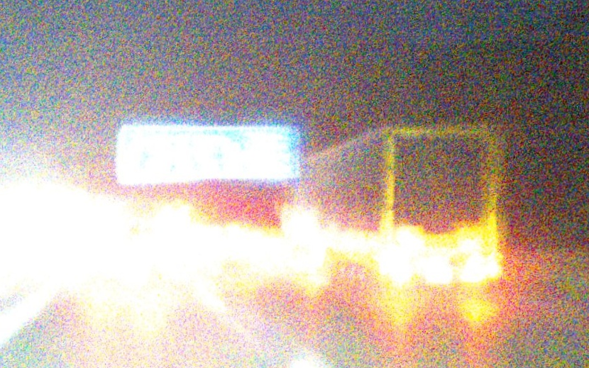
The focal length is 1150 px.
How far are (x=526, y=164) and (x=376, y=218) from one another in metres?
3.58

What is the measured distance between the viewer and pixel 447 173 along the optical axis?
26681mm

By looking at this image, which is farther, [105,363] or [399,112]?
[399,112]

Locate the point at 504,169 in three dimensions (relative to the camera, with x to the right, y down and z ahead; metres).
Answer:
(4.75, -0.31, 26.87)

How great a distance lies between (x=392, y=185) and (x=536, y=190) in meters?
3.26

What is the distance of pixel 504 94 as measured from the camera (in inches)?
1055

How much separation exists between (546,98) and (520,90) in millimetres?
599

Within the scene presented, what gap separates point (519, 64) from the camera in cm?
2651

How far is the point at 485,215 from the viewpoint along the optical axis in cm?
2673

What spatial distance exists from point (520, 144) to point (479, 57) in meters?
2.11

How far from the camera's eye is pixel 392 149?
26512 mm

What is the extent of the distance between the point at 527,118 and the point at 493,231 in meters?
2.55

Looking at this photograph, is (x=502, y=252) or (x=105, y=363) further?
(x=502, y=252)

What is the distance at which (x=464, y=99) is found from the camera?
26.7m

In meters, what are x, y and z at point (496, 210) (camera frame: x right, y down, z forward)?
(4.55, 0.59, 26.76)

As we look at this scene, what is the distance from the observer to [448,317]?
26533 millimetres

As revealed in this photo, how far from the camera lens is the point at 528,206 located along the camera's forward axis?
26.8 metres

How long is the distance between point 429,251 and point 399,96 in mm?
3443

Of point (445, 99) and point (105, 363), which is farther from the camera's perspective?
point (445, 99)

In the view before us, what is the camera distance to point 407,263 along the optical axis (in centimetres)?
2643

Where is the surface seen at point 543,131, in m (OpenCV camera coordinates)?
(5.59, -1.12, 26.77)
